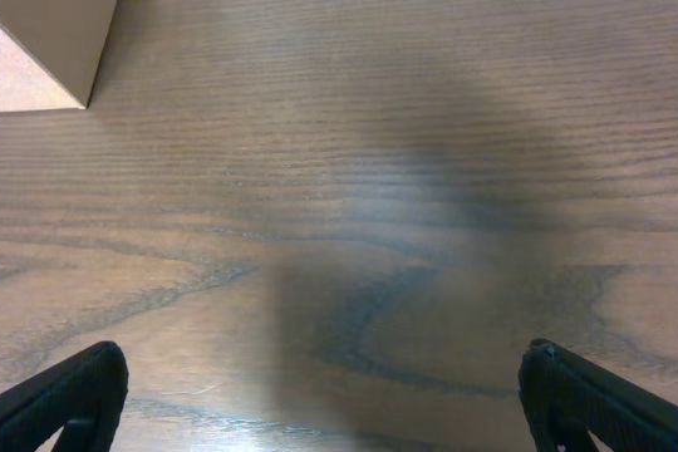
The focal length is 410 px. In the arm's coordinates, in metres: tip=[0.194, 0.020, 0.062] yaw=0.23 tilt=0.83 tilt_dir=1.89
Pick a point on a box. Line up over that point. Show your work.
Box: at (11, 50)
Going straight down, the gripper lands at: (338, 383)
Offset right in the picture ≈ -0.147 m
Offset up in the picture ≈ 0.142 m
Picture right, in the arm's axes = (cos(yaw), sin(yaw)) = (cos(0.23), sin(0.23)) = (0.974, 0.228)
Picture up, in the arm's axes = (-sin(yaw), cos(yaw)) = (-0.228, 0.974)
Move = offset right · picture right + offset up · picture up = -0.147 · (0.974, 0.228) + 0.142 · (-0.228, 0.974) = (-0.176, 0.105) m
Target = tip + move = (0.194, 0.020) + (-0.176, 0.105) = (0.018, 0.125) m
Length of the move = √((-0.176)² + 0.105²) = 0.205 m
Lined up before the move (within 0.02 m)? 0.205 ≥ 0.02, so no
